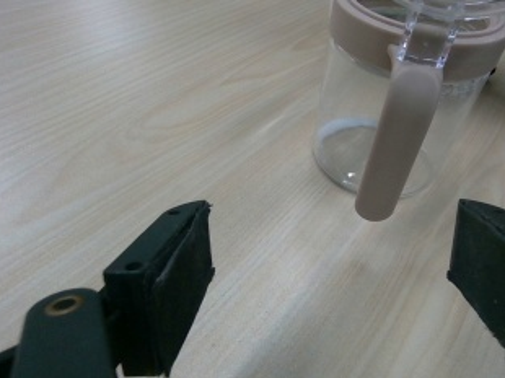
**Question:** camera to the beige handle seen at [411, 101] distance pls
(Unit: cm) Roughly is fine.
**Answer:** From the viewpoint of this photo, the beige handle seen at [411, 101] is 12 cm away.

